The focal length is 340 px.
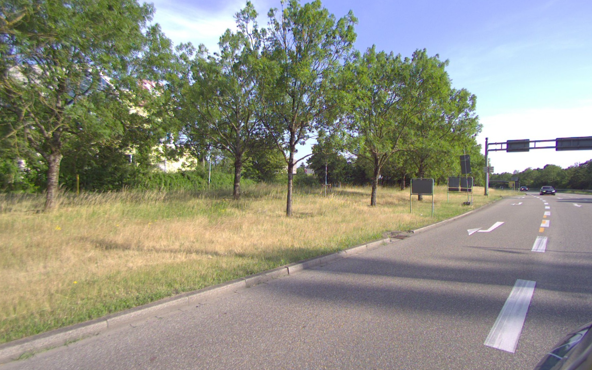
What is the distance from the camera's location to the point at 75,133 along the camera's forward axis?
529 inches

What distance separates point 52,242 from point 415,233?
32.4ft

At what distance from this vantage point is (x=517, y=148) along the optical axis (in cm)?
4376

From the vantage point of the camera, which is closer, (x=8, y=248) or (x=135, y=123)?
(x=8, y=248)

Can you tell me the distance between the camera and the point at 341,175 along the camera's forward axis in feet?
172

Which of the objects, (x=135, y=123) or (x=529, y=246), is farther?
(x=135, y=123)

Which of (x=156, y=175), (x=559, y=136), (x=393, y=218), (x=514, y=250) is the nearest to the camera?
(x=514, y=250)

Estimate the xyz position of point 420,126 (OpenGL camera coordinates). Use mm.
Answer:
(10388, 4746, -28607)

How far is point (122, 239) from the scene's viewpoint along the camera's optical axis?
836cm

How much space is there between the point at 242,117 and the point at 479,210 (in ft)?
47.7

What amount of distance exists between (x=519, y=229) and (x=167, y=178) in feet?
89.0

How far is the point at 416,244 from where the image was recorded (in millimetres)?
8593

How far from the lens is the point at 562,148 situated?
4128 centimetres

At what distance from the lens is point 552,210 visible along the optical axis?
1857 cm

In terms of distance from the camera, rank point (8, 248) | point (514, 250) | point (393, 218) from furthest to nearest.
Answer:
point (393, 218)
point (514, 250)
point (8, 248)

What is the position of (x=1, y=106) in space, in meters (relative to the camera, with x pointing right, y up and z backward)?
(-11.81, 3.05, -13.26)

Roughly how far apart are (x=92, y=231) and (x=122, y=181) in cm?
2109

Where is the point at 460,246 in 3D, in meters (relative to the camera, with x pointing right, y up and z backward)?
(3.95, -1.42, -8.24)

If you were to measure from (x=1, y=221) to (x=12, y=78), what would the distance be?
5.68 m

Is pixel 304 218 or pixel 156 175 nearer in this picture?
pixel 304 218

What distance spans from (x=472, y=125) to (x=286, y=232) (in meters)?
21.8

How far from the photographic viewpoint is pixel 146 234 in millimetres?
8789

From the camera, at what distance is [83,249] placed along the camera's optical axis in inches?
285
